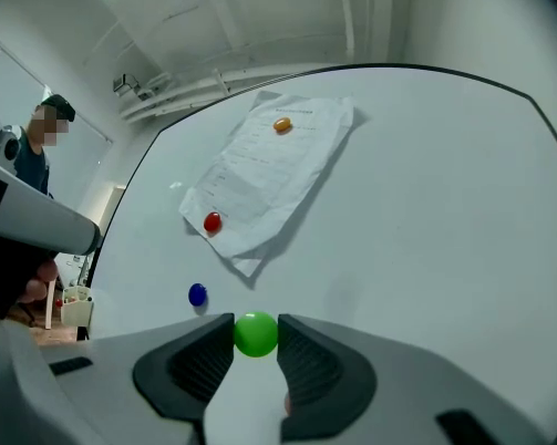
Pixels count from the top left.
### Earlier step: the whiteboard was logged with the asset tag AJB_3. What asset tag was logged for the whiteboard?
The whiteboard's asset tag was logged as AJB_3.

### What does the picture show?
A black-fingered gripper holds a round green object in front of a whiteboard with a crumpled paper and some colored magnets on it.

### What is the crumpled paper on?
The whiteboard

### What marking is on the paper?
It has faint lines of printed text.

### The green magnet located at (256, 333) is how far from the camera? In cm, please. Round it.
9 centimeters

